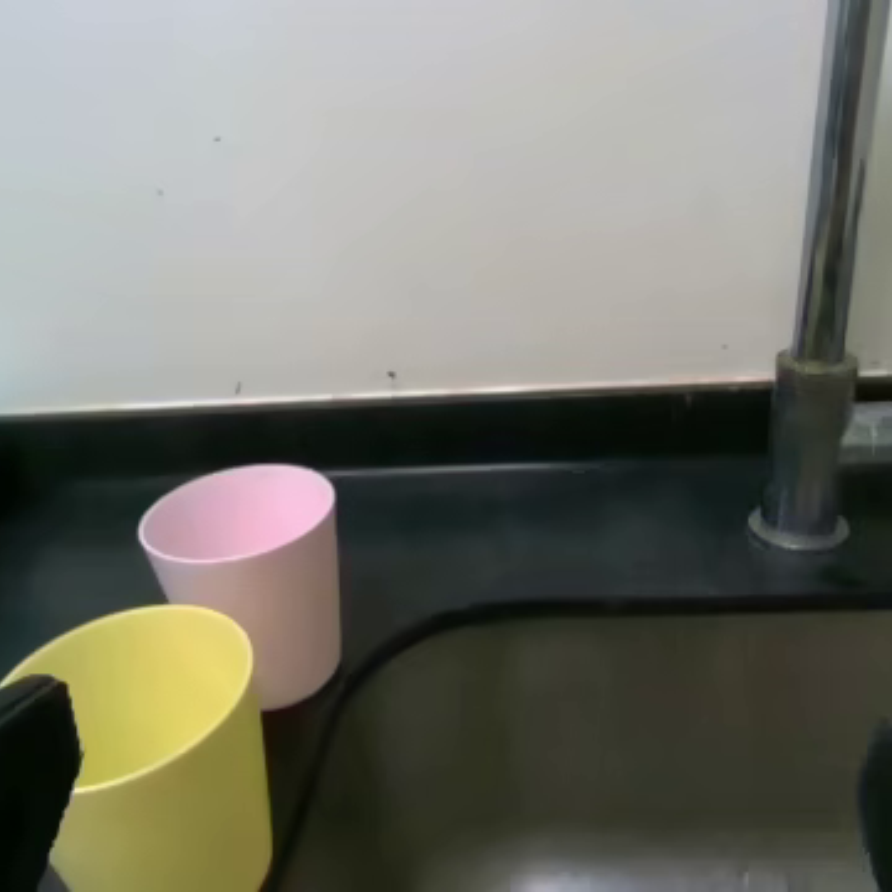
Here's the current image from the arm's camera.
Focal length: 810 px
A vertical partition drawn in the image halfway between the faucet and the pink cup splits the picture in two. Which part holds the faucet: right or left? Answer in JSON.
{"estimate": "right"}

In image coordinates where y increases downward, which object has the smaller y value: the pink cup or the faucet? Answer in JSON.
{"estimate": "the faucet"}

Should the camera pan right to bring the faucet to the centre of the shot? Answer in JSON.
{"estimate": "yes"}

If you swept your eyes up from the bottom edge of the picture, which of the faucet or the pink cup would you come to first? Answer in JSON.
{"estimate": "the pink cup"}

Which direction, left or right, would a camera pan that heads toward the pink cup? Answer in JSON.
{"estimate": "left"}

